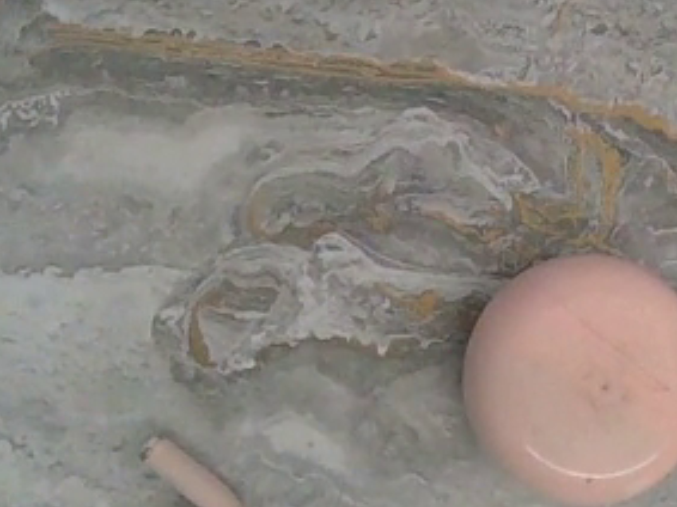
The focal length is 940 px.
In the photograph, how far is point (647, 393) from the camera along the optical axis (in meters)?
0.179

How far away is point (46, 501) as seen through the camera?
0.619 feet

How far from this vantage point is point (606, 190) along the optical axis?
7.73 inches

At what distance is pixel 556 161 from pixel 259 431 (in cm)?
8.2

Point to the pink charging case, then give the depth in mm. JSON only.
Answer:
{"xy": [589, 381], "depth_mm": 178}

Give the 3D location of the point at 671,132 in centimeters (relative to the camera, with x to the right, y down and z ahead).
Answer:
(7.3, -2.6, 19.7)

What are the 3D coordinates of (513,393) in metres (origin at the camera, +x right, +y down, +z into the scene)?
(0.033, 0.027, 0.177)

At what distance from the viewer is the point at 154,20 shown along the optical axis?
0.190 metres

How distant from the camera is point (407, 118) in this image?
193 mm

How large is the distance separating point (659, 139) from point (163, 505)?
12.7cm

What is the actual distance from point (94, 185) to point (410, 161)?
62mm

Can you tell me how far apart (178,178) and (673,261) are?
0.346ft

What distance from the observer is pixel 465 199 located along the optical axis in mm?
194

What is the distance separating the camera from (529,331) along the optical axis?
17.7cm

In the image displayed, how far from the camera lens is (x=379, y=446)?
193 mm
